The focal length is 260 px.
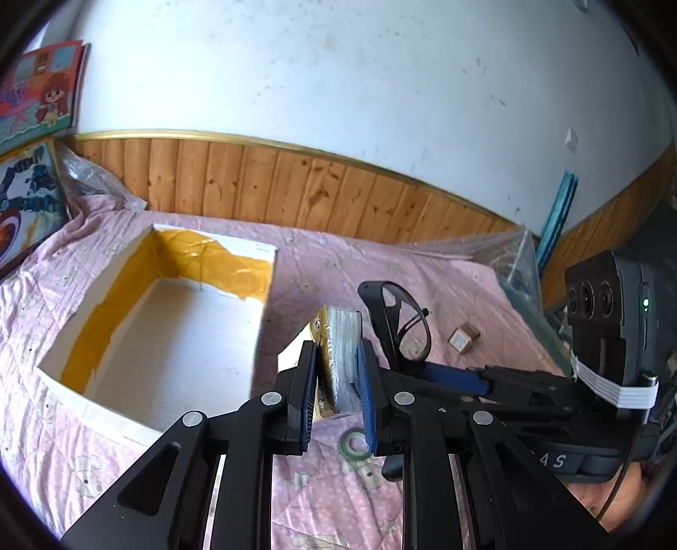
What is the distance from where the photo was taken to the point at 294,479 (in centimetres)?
23.2

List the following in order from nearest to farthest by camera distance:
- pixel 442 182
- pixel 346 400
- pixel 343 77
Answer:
pixel 346 400 < pixel 343 77 < pixel 442 182

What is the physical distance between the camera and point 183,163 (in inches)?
21.94

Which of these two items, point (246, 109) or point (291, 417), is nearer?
point (291, 417)

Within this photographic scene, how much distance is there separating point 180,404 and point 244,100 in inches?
25.37

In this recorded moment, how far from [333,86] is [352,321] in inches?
25.04

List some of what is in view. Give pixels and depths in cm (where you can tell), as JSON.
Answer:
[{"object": "wood-panelled wall", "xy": [295, 186], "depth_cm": 66.4}, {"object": "open white box", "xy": [105, 305]}, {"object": "green tape roll", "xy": [353, 444], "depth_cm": 29.1}, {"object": "glasses", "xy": [402, 322]}]

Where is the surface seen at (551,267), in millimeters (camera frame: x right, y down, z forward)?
(1216, -75, 1090)

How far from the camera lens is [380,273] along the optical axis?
66.5cm

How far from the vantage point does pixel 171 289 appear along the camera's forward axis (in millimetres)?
403

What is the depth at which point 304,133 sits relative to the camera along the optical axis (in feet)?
1.92

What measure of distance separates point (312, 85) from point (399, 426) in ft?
2.25

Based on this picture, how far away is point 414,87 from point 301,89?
300mm

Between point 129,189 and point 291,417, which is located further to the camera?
point 129,189

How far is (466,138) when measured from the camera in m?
0.64

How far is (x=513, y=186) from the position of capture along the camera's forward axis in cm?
75.6

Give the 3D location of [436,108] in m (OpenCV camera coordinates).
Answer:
(0.285, -0.485, 0.576)

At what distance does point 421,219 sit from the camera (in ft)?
2.58
